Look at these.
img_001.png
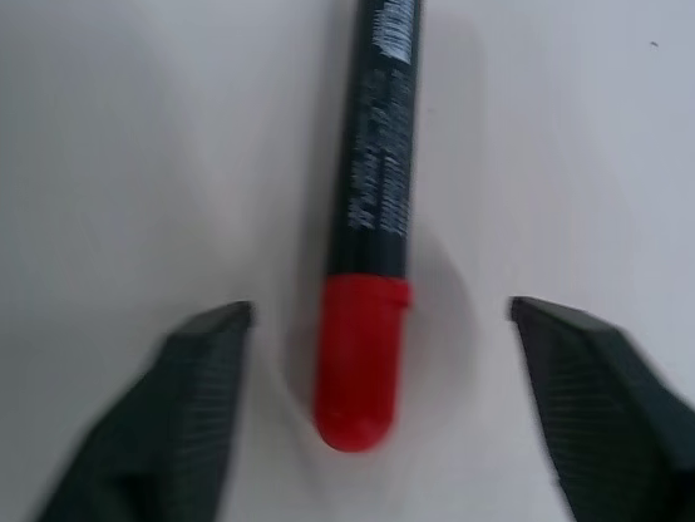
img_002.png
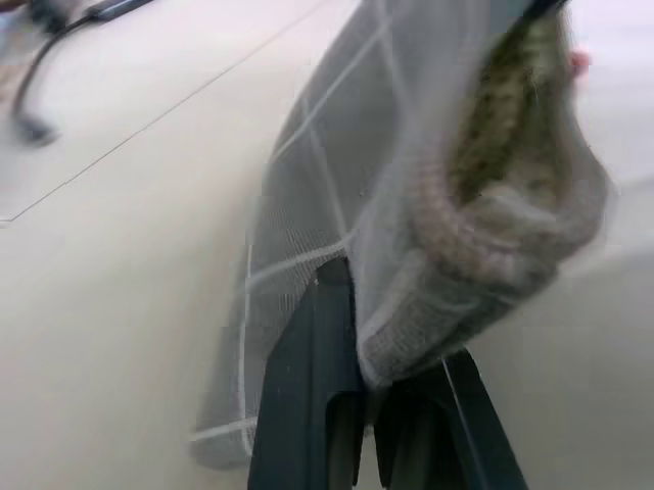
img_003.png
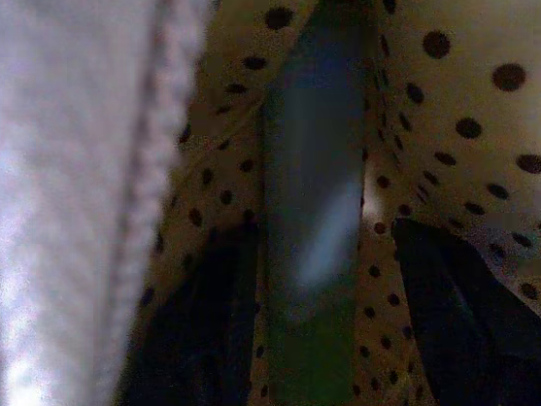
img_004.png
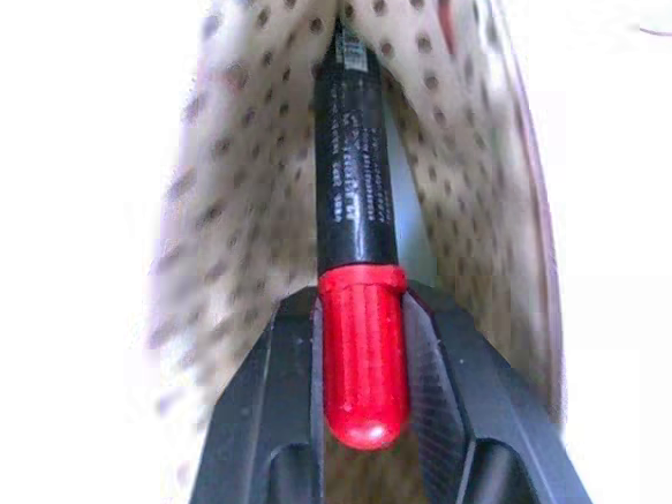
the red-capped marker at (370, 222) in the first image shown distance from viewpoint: 0.10 m
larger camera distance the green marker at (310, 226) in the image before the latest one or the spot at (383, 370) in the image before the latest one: The spot at (383, 370) in the image before the latest one
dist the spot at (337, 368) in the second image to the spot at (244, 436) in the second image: 0.05 m
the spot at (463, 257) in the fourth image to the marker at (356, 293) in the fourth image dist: 0.04 m
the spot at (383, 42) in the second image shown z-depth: 0.11 m
